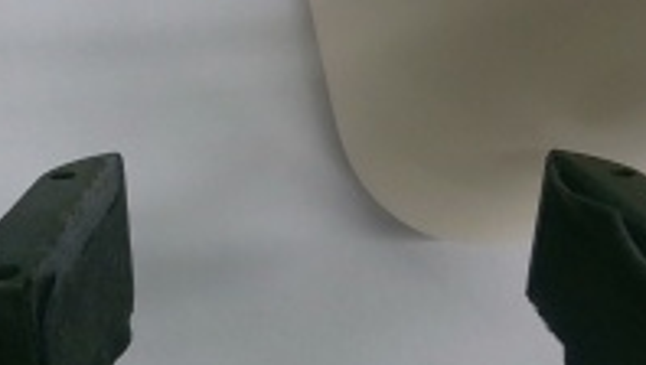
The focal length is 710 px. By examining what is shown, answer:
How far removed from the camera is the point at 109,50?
178mm

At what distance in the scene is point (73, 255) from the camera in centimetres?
8.2

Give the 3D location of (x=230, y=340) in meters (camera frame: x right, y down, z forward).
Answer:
(-0.022, 0.037, 0.163)

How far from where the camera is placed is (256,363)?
16.3 centimetres

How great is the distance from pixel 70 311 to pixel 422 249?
114 millimetres

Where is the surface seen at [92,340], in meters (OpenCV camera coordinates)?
(-0.029, 0.020, 0.085)

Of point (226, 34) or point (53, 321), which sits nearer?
point (53, 321)

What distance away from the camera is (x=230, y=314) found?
16.5cm

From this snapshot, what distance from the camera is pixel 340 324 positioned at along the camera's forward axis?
17.0cm

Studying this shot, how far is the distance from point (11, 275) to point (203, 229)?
0.095 metres

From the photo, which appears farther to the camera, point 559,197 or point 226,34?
point 226,34

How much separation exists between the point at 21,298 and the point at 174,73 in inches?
4.58

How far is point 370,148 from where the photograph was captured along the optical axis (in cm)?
17.0

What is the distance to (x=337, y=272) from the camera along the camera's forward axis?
17.4cm

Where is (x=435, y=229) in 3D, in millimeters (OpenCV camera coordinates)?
(27, 12, 172)

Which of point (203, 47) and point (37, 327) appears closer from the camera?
point (37, 327)

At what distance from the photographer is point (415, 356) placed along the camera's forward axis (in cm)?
17.2

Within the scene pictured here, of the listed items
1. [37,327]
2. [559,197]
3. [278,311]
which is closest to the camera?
[37,327]

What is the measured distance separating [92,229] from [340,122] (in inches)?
3.80

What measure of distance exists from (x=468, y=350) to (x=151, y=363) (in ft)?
0.252

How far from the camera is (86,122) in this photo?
171 mm

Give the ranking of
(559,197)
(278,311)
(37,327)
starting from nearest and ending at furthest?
(37,327), (559,197), (278,311)

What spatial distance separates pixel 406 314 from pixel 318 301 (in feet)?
0.073
